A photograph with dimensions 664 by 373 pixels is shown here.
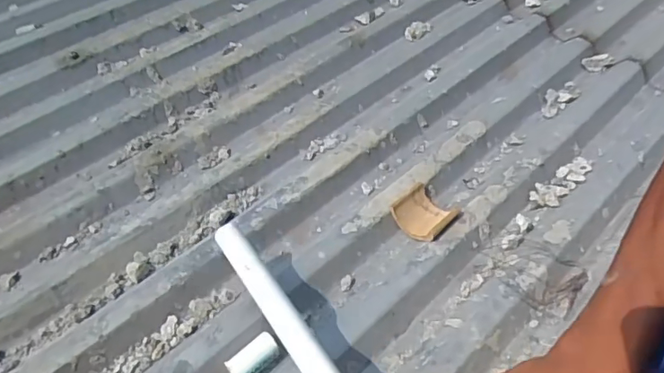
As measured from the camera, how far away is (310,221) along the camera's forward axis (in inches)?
23.92

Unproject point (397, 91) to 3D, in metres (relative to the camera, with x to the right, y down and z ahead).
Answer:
(0.096, -0.139, 0.760)

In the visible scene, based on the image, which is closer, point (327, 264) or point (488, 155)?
point (327, 264)

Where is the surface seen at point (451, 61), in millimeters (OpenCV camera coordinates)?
(185, -193, 809)

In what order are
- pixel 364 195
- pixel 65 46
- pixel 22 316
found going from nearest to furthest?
1. pixel 22 316
2. pixel 364 195
3. pixel 65 46

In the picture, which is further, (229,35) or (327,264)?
(229,35)

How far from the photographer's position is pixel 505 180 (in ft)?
2.074

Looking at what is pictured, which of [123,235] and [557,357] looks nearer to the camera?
[557,357]

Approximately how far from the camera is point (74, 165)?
25.82 inches

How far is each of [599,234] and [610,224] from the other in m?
0.021

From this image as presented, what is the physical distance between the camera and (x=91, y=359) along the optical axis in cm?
48.7

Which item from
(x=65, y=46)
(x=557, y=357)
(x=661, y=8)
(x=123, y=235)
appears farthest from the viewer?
(x=661, y=8)

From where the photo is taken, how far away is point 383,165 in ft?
2.193

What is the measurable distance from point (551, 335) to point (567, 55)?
48.6cm

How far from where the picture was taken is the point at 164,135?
692 millimetres

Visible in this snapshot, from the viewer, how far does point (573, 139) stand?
692 millimetres

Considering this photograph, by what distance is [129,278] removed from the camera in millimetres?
548

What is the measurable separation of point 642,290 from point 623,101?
1.668ft

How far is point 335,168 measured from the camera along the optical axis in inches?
24.85

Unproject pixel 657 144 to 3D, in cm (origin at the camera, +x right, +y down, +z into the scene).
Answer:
(41.8, -5.4, 67.4)

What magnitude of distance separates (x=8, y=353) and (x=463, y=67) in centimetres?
66.7

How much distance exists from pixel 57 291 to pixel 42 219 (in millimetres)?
105

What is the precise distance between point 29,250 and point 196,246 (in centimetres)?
18.1
